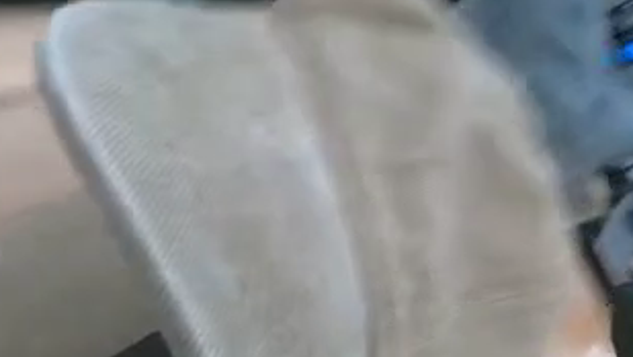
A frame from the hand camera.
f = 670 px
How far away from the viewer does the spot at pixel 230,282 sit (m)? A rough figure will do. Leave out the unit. 0.08
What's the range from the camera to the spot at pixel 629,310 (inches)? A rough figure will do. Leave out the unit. 4
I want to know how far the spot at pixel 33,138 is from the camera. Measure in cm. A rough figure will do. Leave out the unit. 27
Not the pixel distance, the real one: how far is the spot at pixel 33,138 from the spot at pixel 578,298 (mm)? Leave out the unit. 490
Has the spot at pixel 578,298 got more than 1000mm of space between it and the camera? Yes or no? No
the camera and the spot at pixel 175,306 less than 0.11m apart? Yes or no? Yes
